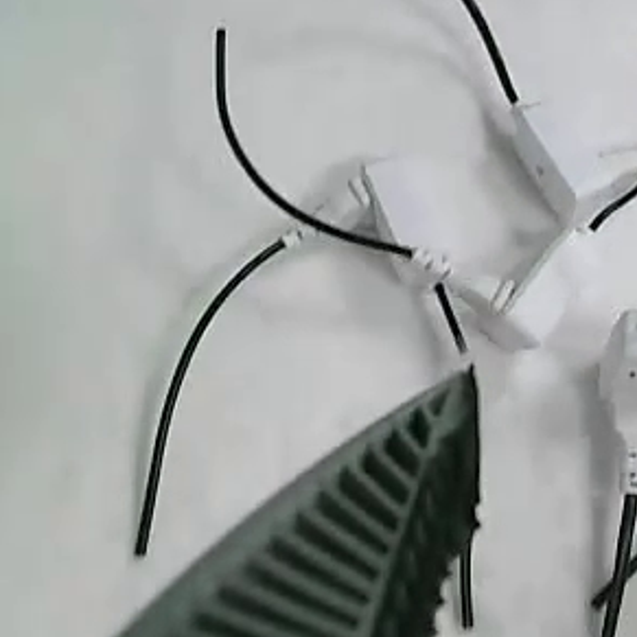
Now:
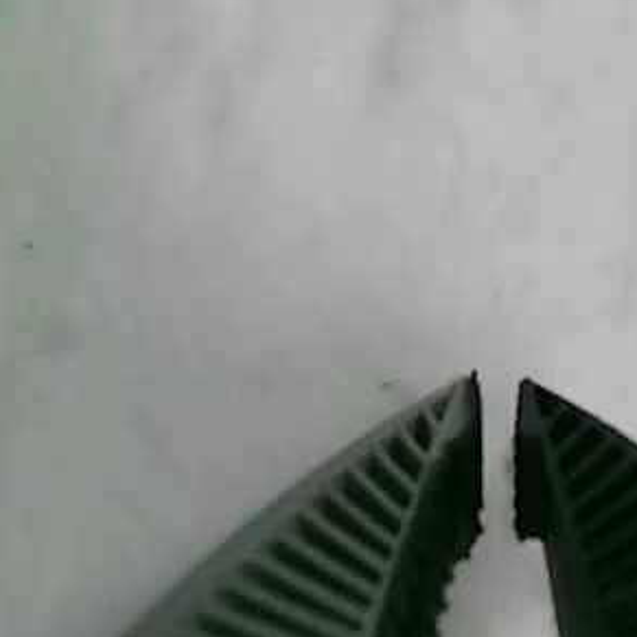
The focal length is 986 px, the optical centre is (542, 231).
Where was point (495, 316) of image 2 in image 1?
out of view
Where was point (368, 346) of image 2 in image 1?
out of view
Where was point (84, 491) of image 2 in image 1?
out of view
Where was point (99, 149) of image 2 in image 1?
out of view
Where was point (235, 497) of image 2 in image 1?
out of view
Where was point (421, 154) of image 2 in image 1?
out of view
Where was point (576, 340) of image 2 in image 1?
out of view
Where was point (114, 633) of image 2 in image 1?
out of view
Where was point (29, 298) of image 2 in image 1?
out of view
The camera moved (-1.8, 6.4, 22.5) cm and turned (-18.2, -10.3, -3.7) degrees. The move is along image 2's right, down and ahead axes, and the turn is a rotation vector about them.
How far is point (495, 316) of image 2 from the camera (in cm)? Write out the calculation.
In image 1: out of view, so can't triangulate
Depth by eye ≈ 13.6 cm
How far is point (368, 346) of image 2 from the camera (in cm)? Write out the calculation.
In image 1: out of view, so can't triangulate
Depth by eye ≈ 13.6 cm
